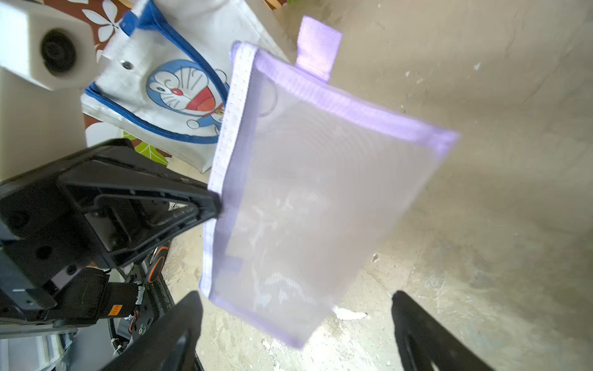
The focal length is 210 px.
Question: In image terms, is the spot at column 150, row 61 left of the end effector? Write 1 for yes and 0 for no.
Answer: 1

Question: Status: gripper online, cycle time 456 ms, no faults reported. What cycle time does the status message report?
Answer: 456 ms

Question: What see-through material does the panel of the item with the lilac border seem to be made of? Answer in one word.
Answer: mesh

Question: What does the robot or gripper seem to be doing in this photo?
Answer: holding up a mesh pouch

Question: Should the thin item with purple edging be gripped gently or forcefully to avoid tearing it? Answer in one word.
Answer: gently

